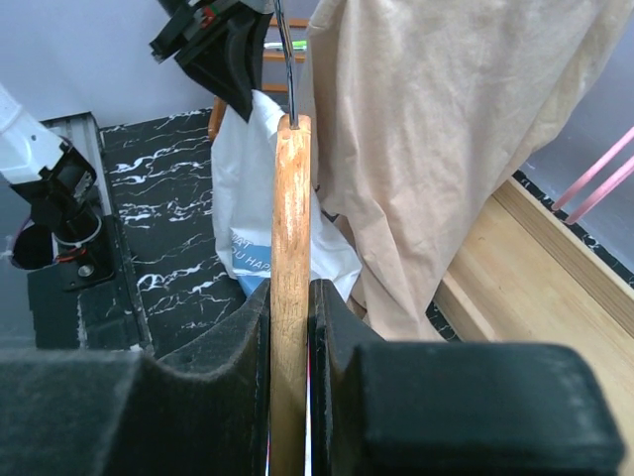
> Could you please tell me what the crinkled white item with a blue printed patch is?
It is a plastic bag.
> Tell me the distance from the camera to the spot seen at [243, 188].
Approx. 42.5 cm
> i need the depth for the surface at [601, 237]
Approx. 64.6 cm
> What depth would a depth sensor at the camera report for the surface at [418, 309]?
Approx. 48.6 cm
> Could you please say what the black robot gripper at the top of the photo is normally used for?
Grasping and holding objects
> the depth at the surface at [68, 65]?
Approx. 69.2 cm
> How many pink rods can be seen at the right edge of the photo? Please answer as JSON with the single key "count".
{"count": 2}
